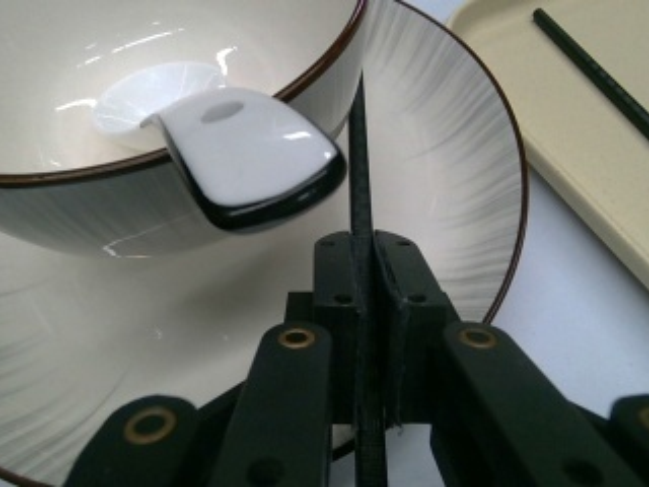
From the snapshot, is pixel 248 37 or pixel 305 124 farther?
pixel 248 37

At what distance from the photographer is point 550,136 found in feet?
0.520

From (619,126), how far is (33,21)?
0.194 meters

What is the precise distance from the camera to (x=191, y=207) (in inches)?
3.25

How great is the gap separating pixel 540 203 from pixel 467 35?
0.082m

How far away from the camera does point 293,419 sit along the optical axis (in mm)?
53

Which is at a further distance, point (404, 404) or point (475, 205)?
point (475, 205)

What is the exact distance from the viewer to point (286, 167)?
49 millimetres

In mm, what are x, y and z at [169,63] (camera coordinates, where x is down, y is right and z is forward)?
(-59, -51, 142)

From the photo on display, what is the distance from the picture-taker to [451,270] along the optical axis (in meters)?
0.119

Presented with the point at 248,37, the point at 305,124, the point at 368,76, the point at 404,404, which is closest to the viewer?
the point at 305,124

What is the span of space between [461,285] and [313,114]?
58 mm

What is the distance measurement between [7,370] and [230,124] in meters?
0.102

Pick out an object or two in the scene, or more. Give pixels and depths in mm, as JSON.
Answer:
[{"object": "chopstick", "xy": [357, 153], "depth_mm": 118}, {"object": "bowl", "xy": [39, 122], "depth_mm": 123}, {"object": "plate", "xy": [453, 203], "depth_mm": 134}]

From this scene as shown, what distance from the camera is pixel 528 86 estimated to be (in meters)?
0.171

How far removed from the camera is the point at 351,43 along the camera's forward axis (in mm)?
87

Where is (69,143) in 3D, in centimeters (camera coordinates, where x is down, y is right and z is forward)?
(-2.9, -7.5, 12.6)

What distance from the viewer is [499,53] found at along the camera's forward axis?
0.593 feet
